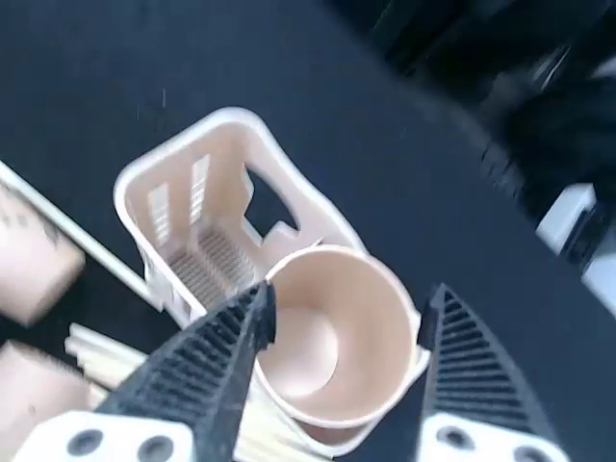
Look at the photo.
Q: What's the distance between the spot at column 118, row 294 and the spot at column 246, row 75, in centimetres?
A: 21.7 centimetres
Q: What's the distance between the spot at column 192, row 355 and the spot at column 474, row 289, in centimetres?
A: 35.9 centimetres
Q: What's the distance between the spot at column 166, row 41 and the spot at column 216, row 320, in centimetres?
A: 34.2 centimetres
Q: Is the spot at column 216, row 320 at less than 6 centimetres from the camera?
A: nope
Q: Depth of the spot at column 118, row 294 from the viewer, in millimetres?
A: 326 millimetres
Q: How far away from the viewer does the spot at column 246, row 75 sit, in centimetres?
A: 39.5 centimetres
